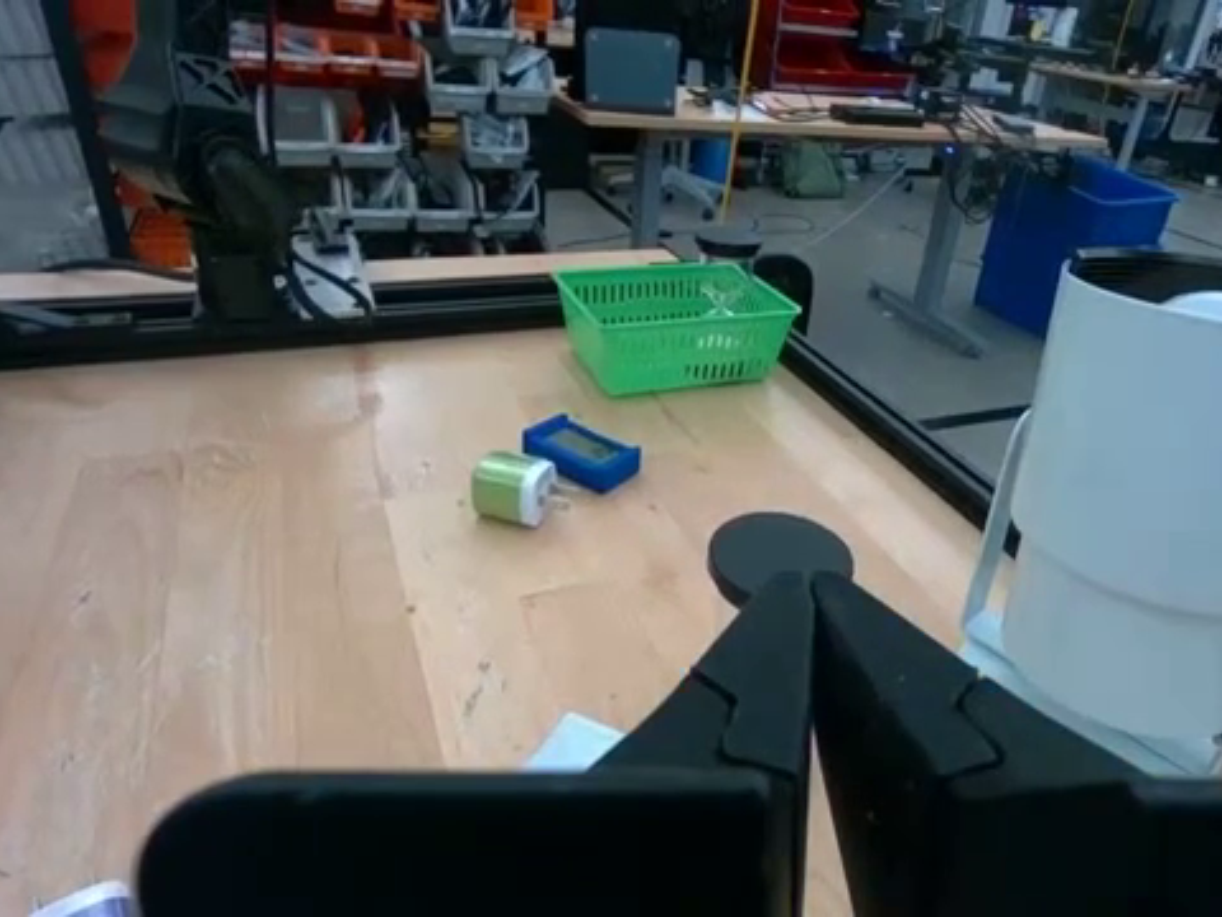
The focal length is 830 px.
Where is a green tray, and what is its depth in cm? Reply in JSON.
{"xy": [678, 327], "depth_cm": 54.8}
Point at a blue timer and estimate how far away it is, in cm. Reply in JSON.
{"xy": [599, 462], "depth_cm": 45.9}
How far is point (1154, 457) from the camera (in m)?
0.243
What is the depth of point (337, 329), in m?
0.587
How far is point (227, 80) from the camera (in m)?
0.508
